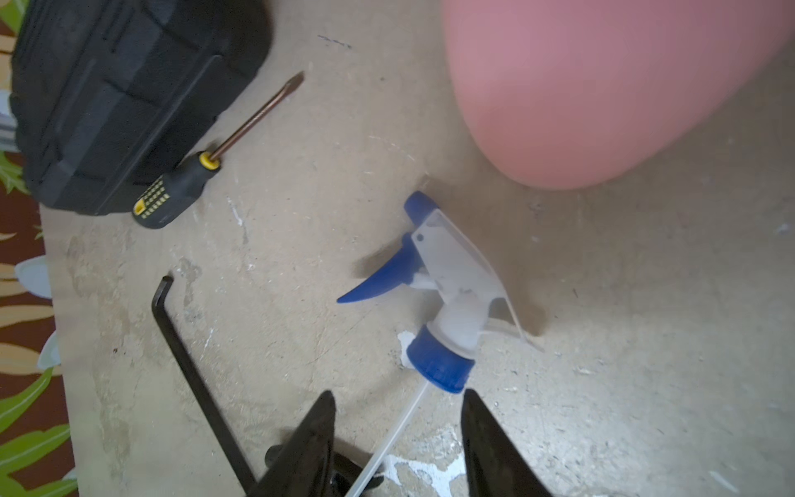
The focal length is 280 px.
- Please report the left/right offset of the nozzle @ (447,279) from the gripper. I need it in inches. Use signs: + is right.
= 1
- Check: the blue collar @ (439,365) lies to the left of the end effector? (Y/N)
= N
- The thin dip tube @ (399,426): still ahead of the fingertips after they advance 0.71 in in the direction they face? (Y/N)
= Y
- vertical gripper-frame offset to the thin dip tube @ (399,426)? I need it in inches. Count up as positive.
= -3
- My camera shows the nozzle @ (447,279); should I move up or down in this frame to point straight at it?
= up
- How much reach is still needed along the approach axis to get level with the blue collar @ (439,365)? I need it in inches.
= 1
